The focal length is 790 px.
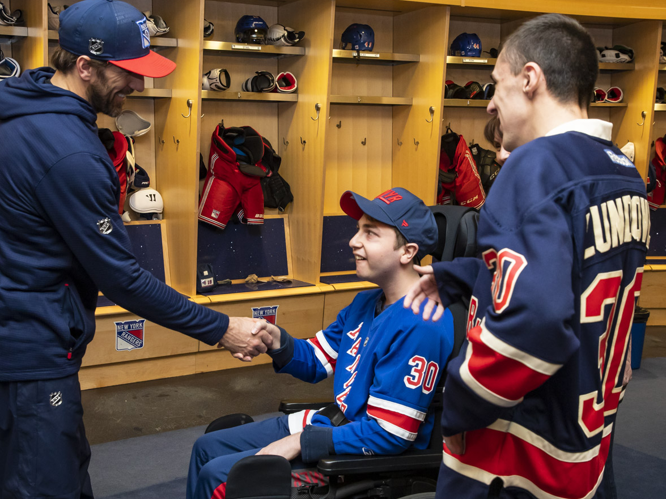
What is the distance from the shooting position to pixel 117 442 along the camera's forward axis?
3.55m

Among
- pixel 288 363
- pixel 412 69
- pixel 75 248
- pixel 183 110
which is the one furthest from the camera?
pixel 412 69

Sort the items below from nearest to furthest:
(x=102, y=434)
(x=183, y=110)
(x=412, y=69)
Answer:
(x=102, y=434), (x=183, y=110), (x=412, y=69)

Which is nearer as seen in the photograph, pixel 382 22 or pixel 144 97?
pixel 144 97

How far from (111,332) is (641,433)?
9.29 ft

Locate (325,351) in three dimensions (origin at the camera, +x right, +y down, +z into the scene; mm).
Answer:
(-23, 296, 2268)

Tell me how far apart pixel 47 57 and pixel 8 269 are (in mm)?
2742

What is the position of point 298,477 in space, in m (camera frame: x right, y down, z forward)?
(-0.08, 0.53, 1.81)

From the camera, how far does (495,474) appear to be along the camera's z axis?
1.25 meters

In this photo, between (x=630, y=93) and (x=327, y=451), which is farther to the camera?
(x=630, y=93)

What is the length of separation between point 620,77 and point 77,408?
5.61 m

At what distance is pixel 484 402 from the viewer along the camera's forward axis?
1.15 meters

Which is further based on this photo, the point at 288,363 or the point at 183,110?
the point at 183,110

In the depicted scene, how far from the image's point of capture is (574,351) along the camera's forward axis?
1103 mm

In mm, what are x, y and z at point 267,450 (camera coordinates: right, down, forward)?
(-160, 488, 1889)

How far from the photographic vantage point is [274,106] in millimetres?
5499

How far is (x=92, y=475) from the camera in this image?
315 cm

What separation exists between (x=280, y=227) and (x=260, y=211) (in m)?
0.34

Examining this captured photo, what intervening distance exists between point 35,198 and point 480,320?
1057mm

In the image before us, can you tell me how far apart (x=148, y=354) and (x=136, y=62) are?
288cm

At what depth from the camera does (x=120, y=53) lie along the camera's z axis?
1.88 m

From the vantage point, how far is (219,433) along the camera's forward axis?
6.92ft

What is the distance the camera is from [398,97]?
18.7 feet
